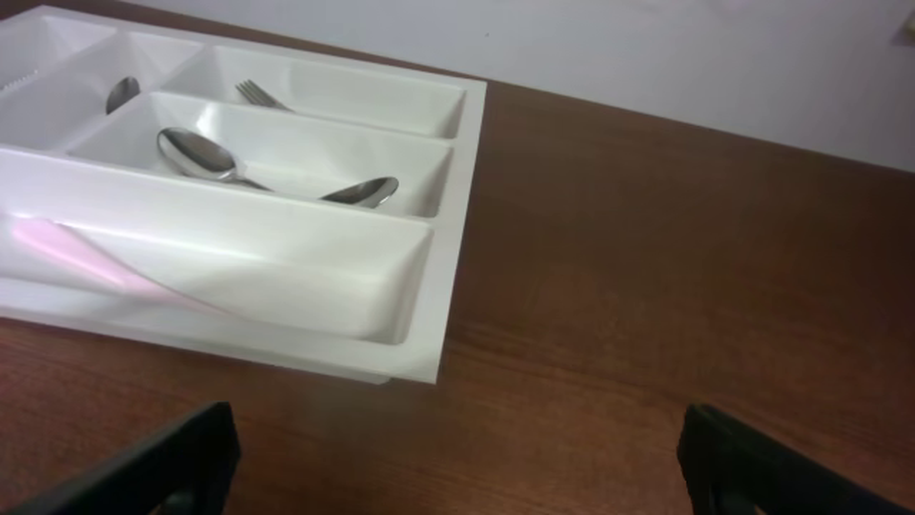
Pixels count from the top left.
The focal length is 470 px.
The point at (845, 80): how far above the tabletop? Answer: 8.2cm
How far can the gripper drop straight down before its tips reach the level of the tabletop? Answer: 14.2cm
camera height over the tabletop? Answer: 23.2cm
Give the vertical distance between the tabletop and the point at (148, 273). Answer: 0.0cm
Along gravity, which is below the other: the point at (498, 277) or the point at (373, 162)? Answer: The point at (498, 277)
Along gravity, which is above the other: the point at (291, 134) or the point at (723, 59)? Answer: The point at (723, 59)
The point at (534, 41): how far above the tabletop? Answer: 5.5cm
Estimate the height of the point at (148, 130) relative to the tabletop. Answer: 3.1cm
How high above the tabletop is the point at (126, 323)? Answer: 5.0cm
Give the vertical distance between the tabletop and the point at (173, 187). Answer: 4.5cm
